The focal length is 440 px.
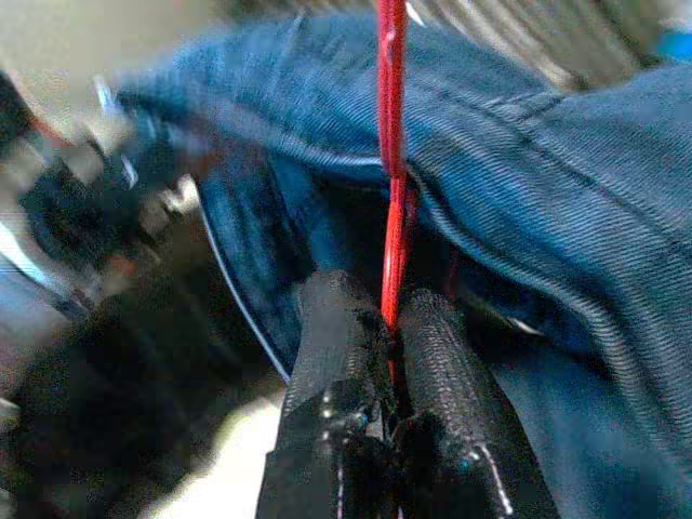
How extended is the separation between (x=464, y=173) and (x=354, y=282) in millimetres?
38

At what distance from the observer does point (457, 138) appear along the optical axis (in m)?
0.099

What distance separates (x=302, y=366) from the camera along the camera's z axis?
0.218 ft

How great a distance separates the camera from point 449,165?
9.9 centimetres

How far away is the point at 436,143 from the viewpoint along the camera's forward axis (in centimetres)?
10.1

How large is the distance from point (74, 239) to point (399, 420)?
18.0 centimetres

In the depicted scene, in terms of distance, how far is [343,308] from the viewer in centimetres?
7.3

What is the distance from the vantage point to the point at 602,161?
0.319 feet

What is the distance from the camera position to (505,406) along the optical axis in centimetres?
6.3

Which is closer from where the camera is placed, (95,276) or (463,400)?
(463,400)

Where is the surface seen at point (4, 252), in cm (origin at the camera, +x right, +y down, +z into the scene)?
(-14.5, -0.3, 18.4)

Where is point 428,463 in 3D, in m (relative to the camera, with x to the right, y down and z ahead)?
(0.011, 0.027, 0.059)

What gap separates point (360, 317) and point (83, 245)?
0.170m

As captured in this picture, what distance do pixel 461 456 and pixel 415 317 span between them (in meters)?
0.027

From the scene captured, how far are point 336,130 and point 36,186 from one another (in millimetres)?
141

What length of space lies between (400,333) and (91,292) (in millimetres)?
187

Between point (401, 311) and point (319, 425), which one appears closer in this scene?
point (319, 425)

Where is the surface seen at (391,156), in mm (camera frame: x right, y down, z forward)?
(8, -20, 84)

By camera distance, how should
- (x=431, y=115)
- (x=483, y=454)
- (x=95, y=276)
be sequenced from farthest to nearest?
(x=95, y=276), (x=431, y=115), (x=483, y=454)

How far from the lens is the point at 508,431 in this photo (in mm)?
59

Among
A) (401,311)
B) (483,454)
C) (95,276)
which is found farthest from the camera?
(95,276)

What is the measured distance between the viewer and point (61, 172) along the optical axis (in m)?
0.182
